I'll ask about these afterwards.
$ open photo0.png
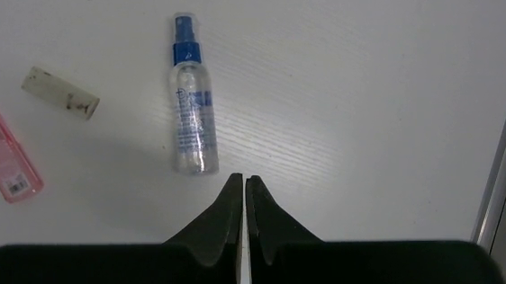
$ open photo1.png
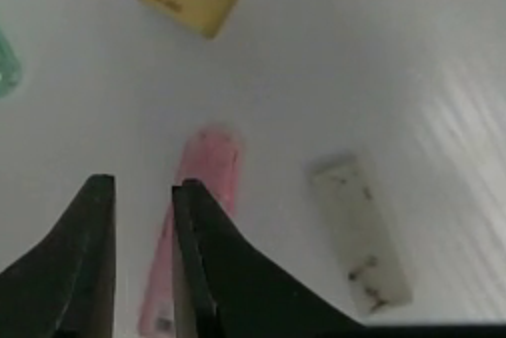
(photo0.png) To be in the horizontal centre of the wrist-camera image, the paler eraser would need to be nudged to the right.
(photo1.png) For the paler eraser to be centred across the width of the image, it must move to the left.
